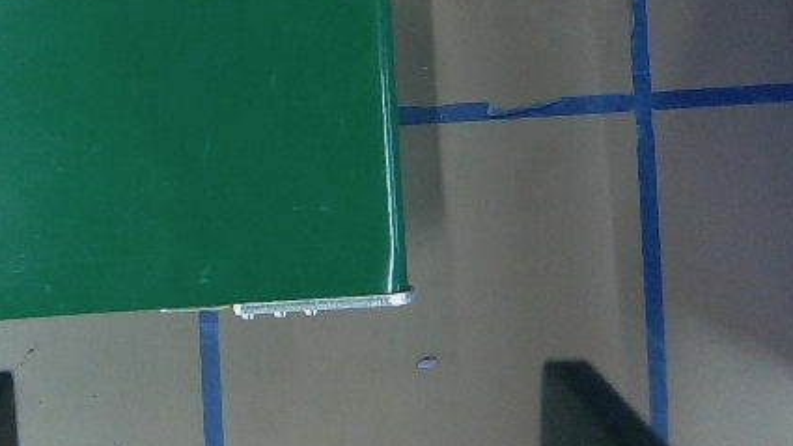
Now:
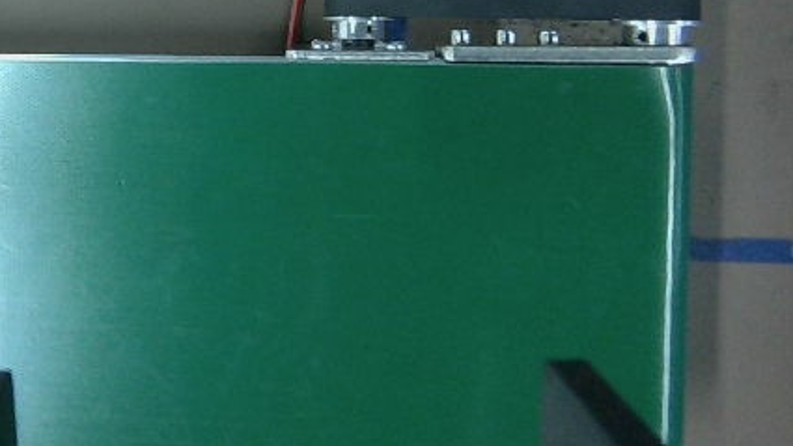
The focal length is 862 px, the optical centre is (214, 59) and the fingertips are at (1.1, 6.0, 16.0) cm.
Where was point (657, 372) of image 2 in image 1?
[385, 190]
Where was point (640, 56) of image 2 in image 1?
out of view
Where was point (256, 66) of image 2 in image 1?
out of view
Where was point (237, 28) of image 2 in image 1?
out of view
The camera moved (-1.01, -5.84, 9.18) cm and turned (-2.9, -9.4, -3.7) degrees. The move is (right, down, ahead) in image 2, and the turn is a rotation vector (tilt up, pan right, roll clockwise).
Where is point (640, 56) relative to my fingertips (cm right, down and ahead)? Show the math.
Match in image 1: out of view, so can't triangulate
Depth ≈ 27.5 cm
Right of the camera = (x − centre x) × depth ÷ focal length = (640 − 214) × 27.5 ÷ 862 = 13.6 cm
Down from the camera = (y − centre y) × depth ÷ focal length = (56 − 59) × 27.5 ÷ 862 = -0.1 cm
Offset = (right, down, depth) − fingertips = (13.6, -0.1, 27.5) − (1.1, 6.0, 16.0) = (12.5, -6.1, 11.5) cm
Between the fingers? no
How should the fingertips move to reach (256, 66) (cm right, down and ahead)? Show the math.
Match in image 1: out of view, so can't triangulate
Depth ≈ 29.2 cm
Right of the camera = (x − centre x) × depth ÷ focal length = (256 − 214) × 29.2 ÷ 862 = 1.4 cm
Down from the camera = (y − centre y) × depth ÷ focal length = (66 − 59) × 29.2 ÷ 862 = 0.2 cm
Offset = (right, down, depth) − fingertips = (1.4, 0.2, 29.2) − (1.1, 6.0, 16.0) = (0.3, -5.8, 13.2) cm
Between the fingers? no
